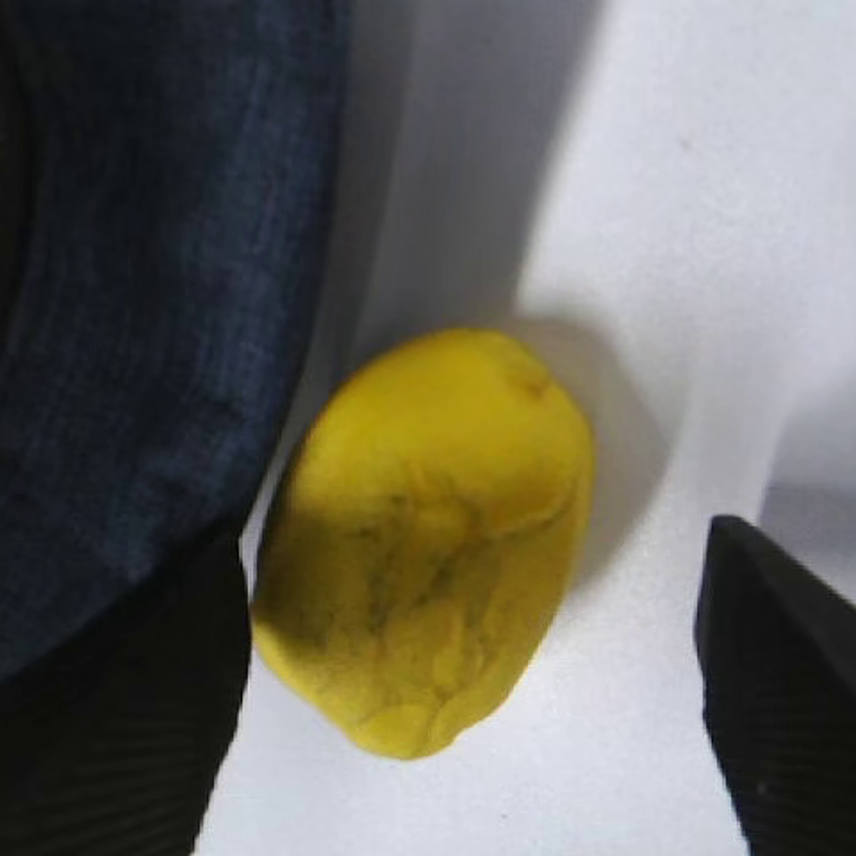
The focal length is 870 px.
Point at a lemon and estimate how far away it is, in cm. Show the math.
Pixel: (425, 530)
Edge pixels: (331, 721), (520, 345)
Span in the image = √((520 − 331)² + (721 − 345)²) = 421 px
Physical span ≈ 6.1 cm
Depth = focal length × physical span ÷ span in the image = 870 × 6.1 ÷ 421 = 12.6 cm
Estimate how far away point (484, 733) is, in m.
0.173
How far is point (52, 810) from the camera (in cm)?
6.9
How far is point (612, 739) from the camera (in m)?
0.159
